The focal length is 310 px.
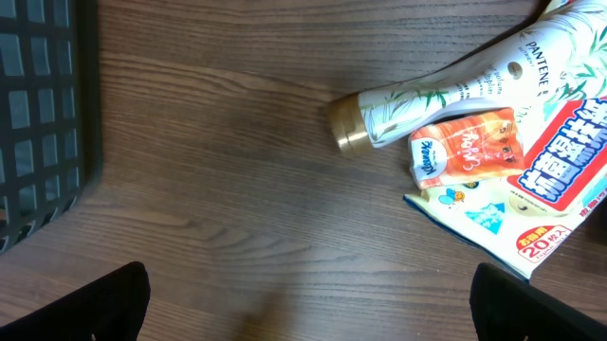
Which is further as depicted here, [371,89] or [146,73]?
[146,73]

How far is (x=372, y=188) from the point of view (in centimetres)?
29.7

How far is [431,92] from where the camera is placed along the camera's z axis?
0.705 feet

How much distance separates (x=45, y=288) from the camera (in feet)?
1.313

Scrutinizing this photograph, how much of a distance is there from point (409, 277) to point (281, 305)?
147 mm

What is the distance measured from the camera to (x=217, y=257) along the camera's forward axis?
347 mm

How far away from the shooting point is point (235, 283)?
1.162 feet

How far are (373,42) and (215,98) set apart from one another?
151 mm

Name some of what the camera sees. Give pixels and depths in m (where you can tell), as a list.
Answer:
- orange tissue pack [470,147]: 0.232 m
- white Pantene tube [446,80]

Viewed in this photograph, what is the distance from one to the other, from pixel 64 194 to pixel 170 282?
0.158 metres

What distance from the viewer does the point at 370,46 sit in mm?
259

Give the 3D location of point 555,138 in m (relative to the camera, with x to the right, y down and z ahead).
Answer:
(0.189, -0.025, 0.230)

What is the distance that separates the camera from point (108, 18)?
283 mm

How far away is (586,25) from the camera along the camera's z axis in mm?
199

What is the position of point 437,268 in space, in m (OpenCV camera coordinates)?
(0.136, 0.099, 0.312)

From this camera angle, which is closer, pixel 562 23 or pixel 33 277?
pixel 562 23

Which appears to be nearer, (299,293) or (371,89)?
(371,89)

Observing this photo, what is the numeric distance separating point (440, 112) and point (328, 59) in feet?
0.347
